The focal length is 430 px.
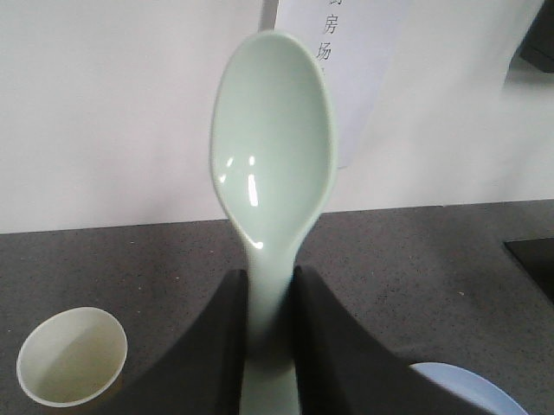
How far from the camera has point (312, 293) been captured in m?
0.10

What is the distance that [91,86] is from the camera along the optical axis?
1.629 ft

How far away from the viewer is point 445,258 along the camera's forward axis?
709 mm

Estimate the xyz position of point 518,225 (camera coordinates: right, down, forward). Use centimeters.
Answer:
(48.1, 6.9, 80.8)

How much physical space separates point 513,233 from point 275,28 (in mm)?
605

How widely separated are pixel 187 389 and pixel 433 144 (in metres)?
0.71

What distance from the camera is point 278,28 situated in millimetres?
469

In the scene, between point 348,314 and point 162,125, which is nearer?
point 348,314

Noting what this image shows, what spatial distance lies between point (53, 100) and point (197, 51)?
17.7cm

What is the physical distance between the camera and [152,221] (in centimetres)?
66.5

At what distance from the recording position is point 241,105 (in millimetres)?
132

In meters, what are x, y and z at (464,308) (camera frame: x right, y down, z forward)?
(0.298, 0.179, 0.639)

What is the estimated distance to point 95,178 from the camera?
1.918 ft

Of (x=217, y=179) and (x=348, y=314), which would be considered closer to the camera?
(x=348, y=314)

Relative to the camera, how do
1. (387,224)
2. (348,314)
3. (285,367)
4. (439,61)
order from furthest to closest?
(387,224)
(439,61)
(285,367)
(348,314)

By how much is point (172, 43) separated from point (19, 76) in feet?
0.56

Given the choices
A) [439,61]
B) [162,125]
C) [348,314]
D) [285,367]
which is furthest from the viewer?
[439,61]

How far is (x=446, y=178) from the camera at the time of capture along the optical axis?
2.513 ft

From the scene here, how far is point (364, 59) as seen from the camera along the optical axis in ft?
1.80

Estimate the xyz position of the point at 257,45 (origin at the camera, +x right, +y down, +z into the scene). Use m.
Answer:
(-0.002, -0.045, 0.132)

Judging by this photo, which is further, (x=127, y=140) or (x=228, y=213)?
(x=127, y=140)

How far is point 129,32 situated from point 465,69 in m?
0.46

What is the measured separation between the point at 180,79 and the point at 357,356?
485 mm
